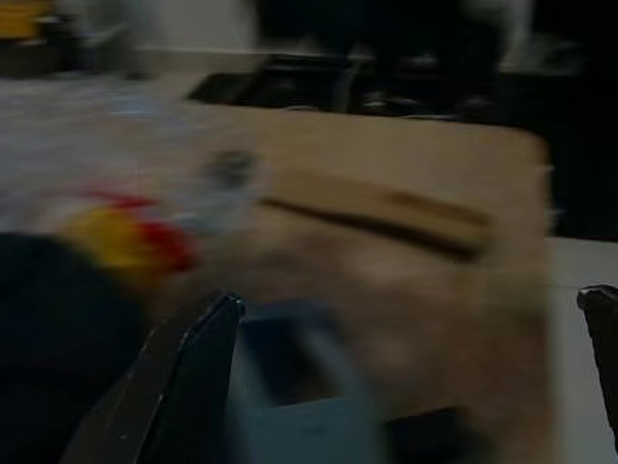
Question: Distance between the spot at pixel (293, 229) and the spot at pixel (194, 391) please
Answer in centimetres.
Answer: 28.2

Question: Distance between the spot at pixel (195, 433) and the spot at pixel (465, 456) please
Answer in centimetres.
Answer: 16.1

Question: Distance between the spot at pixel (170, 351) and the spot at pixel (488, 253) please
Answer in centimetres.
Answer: 29.0

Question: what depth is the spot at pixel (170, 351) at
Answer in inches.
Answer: 3.2

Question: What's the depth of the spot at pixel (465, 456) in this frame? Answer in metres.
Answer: 0.213

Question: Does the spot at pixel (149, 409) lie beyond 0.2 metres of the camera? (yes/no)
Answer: No

